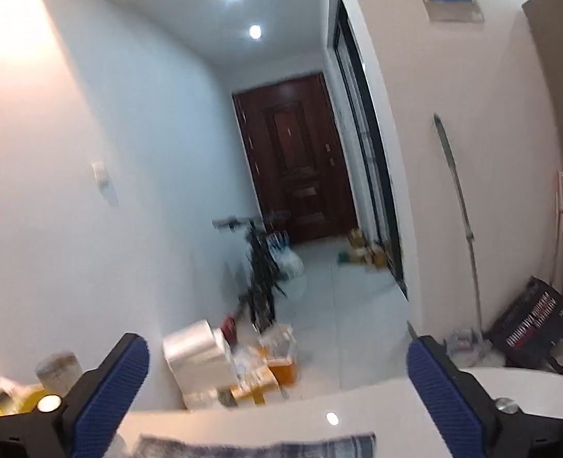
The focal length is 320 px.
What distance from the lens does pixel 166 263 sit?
1648mm

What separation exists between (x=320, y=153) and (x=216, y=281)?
7.705ft

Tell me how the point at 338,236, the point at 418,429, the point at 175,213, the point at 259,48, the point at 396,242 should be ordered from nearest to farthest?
the point at 418,429
the point at 175,213
the point at 396,242
the point at 259,48
the point at 338,236

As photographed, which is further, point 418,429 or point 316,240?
point 316,240

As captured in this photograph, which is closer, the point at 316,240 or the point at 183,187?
the point at 183,187

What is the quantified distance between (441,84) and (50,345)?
181.5 cm

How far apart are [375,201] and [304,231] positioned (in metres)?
1.418

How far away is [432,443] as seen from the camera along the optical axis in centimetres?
30.5

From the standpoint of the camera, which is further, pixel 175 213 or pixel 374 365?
pixel 175 213

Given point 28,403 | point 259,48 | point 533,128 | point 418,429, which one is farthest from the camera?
point 259,48

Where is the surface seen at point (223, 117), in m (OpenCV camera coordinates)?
(-0.635, -1.233, 3.312)

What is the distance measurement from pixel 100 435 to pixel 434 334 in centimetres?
165.4

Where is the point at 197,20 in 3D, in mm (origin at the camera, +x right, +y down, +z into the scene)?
(-674, -1730, 2150)

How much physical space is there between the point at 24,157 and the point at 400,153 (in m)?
1.462

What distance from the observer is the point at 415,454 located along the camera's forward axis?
29.9 cm

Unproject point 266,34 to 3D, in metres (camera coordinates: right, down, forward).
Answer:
(-0.146, -1.983, 2.793)

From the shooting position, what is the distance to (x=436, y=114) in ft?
3.988

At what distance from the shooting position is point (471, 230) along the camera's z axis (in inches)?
50.57

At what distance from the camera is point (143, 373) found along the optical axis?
97 mm

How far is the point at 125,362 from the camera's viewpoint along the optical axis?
8.7 cm

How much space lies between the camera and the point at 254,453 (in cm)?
36.2

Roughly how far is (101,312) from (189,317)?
0.734 m

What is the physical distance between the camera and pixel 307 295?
2.716m
